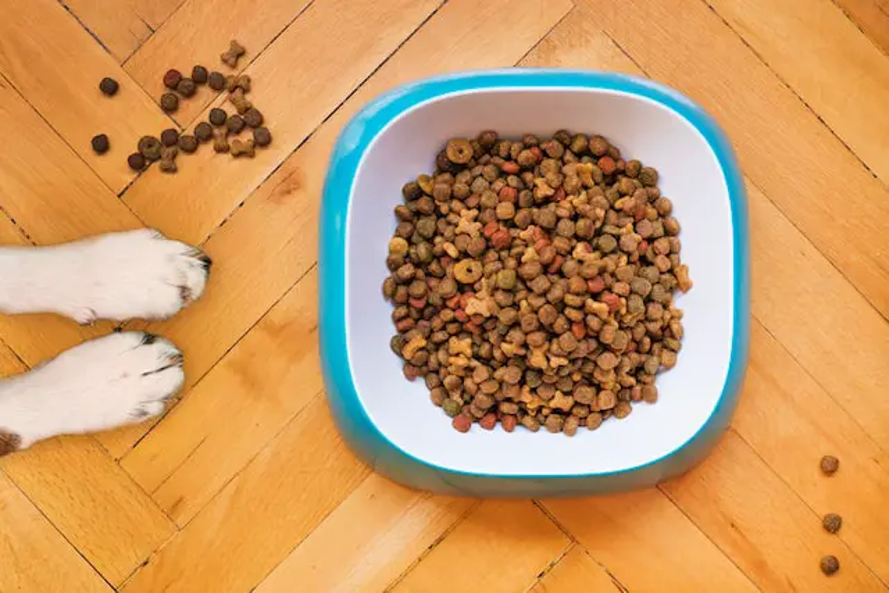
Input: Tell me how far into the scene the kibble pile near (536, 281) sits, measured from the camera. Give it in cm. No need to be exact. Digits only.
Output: 68
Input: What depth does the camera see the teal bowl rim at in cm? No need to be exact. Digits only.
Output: 67
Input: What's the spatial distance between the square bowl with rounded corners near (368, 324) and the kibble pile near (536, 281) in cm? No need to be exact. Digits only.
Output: 9
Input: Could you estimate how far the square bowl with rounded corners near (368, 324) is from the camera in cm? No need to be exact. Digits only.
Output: 69
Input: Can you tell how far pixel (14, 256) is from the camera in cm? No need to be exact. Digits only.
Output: 69
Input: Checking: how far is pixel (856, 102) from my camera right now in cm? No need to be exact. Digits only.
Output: 74
